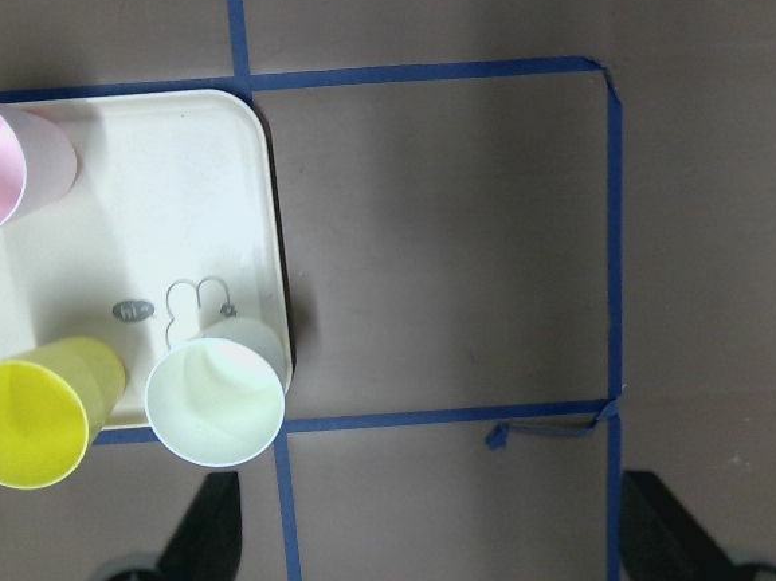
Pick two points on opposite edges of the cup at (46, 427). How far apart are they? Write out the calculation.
Physical size ≈ 7.5 cm
Edges: (21, 353), (64, 477)
Size in the image = √((64 − 21)² + (477 − 353)²) = 131 px
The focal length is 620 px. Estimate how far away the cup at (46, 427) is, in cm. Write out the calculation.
Depth = focal length × physical size / size in the image = 620 × 7.5 / 131 = 35.5 cm
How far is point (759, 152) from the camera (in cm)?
41.6
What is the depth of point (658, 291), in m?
0.432
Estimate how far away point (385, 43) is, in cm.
39.6
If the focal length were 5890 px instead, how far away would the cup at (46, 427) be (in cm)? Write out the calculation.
Depth = focal length × physical size / size in the image = 5890 × 7.5 / 131 = 337.2 cm
